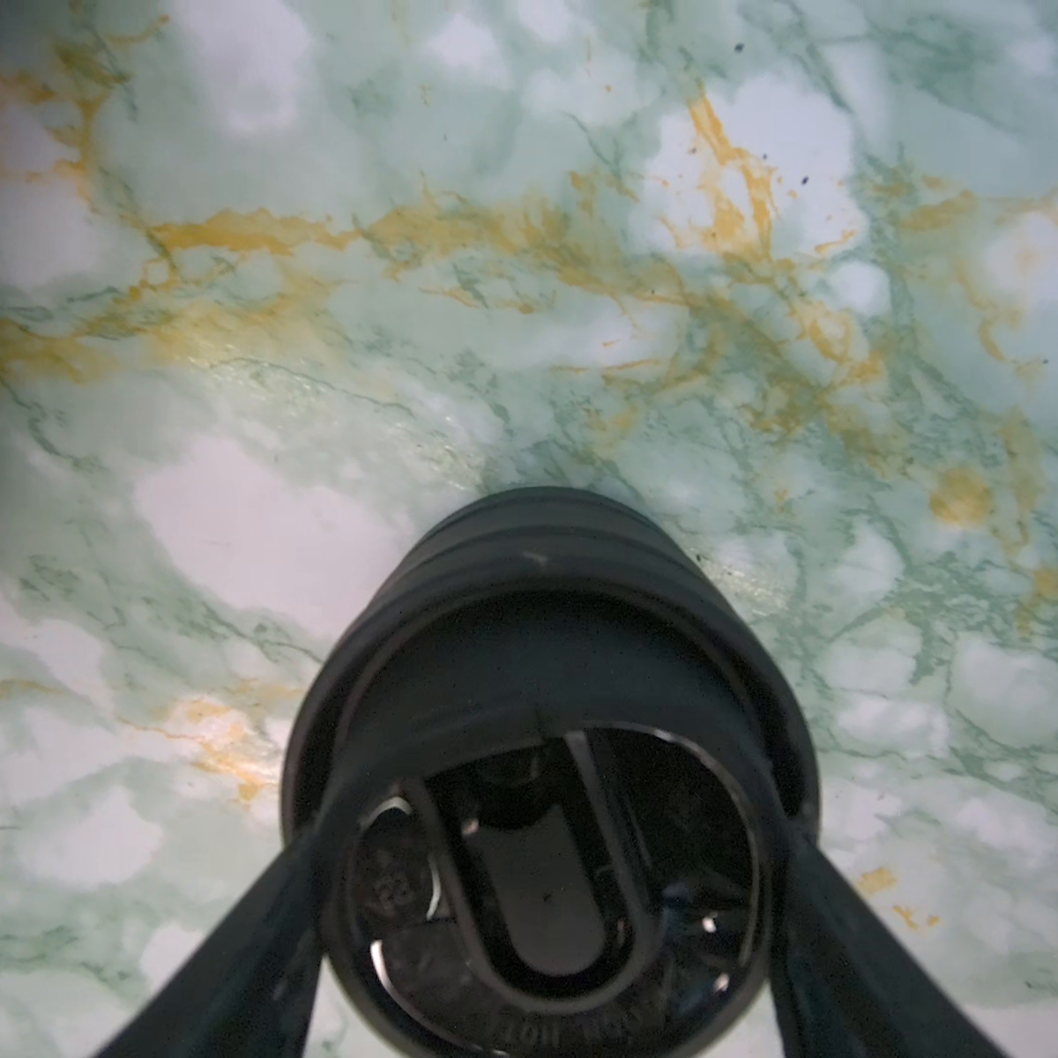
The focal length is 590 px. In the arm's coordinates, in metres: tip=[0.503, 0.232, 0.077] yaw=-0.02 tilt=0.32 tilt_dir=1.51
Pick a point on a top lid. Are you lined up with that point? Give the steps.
Top lid: pixel (562, 917)
Spot straight below the gripper: (531, 849)
Error right in the image ≈ 0.004 m
Error up in the image ≈ 0.001 m
Image right, in the arm's axes = (cos(yaw), sin(yaw)) = (cos(-0.02), sin(-0.02)) = (1.000, -0.020)
Image up, in the arm's axes = (-sin(yaw), cos(yaw)) = (0.020, 1.000)
Move = error right × image right + error up × image up = 0.004 × (1.000, -0.020) + 0.001 × (0.020, 1.000) = (0.004, 0.001) m
Target = tip + move = (0.503, 0.232) + (0.004, 0.001) = (0.507, 0.233) m
Distance to move = √(0.004² + 0.001²) = 0.004 m
Lined up (within 0.02 m)? 0.004 < 0.02, so yes
